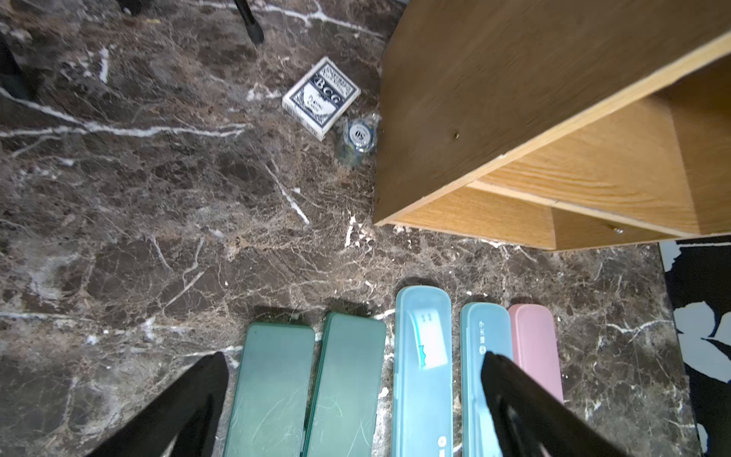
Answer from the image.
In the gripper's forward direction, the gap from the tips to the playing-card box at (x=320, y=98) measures 30.7 cm.
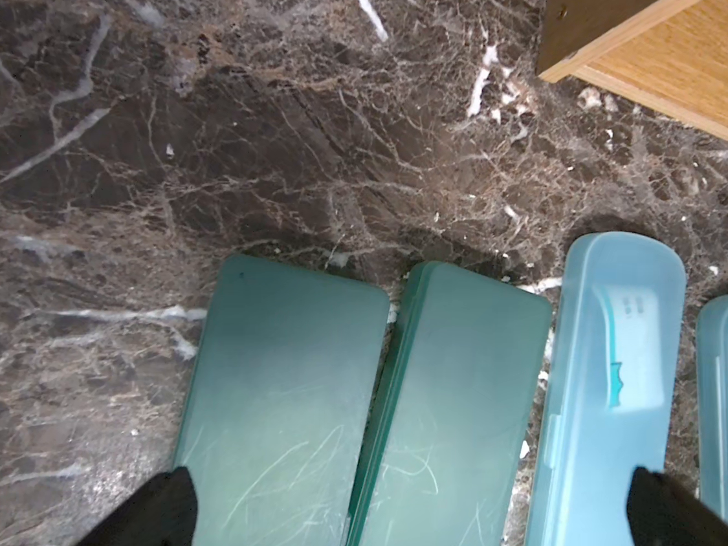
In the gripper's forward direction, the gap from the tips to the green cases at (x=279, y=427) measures 5.8 cm.
